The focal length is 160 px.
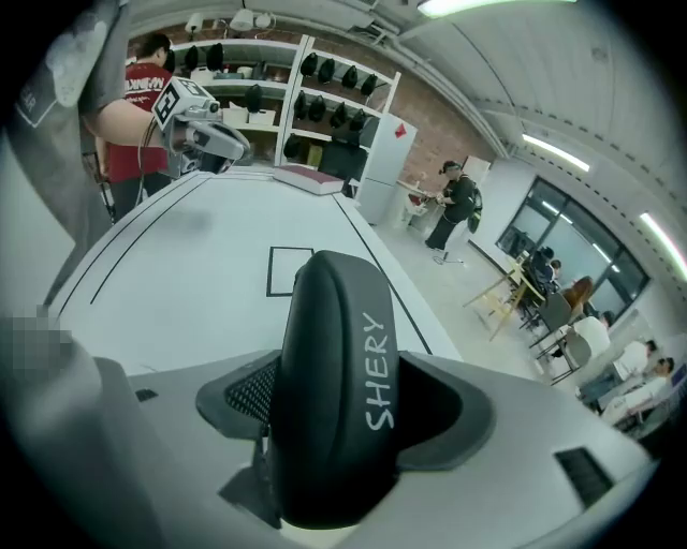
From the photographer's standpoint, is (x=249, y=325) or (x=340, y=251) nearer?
(x=249, y=325)

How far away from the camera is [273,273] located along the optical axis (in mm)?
203

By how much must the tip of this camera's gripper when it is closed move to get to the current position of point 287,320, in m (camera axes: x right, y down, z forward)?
(-0.051, -0.002, 0.055)

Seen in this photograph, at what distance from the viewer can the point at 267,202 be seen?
364 mm

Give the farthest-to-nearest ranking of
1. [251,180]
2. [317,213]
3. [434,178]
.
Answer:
1. [434,178]
2. [251,180]
3. [317,213]

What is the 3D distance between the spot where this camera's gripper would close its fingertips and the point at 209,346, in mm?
116

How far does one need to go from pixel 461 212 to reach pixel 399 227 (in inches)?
41.05

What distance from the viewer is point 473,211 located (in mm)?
1923

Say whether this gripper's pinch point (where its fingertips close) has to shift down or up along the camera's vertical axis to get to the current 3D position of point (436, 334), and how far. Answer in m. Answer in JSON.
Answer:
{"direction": "down", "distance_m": 0.034}

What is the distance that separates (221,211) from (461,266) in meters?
3.14

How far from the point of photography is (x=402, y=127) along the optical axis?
149.9cm

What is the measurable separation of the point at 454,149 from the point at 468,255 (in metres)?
2.26

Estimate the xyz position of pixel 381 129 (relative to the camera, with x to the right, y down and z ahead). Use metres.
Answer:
(0.437, -1.612, 1.453)

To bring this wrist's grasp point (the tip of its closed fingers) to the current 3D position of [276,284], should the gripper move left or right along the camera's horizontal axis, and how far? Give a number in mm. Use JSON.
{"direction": "left", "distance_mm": 75}

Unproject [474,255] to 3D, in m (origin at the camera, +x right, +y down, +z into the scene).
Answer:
(3.109, -0.378, 3.189)

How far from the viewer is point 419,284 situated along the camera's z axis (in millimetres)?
1692

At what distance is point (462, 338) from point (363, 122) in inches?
91.55

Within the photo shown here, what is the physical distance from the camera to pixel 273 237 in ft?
0.86

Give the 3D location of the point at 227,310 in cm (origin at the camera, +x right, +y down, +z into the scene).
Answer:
(-12.2, 4.1, 14.7)

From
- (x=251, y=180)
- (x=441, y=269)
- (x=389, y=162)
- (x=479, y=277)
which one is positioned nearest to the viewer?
(x=251, y=180)

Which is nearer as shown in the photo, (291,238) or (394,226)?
(291,238)

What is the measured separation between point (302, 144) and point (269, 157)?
0.41 m

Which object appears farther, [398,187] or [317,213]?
[398,187]

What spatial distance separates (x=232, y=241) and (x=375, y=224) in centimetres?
252.8

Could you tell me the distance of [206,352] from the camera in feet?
0.36

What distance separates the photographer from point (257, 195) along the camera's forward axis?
1.243ft

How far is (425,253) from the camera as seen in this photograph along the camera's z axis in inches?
91.99
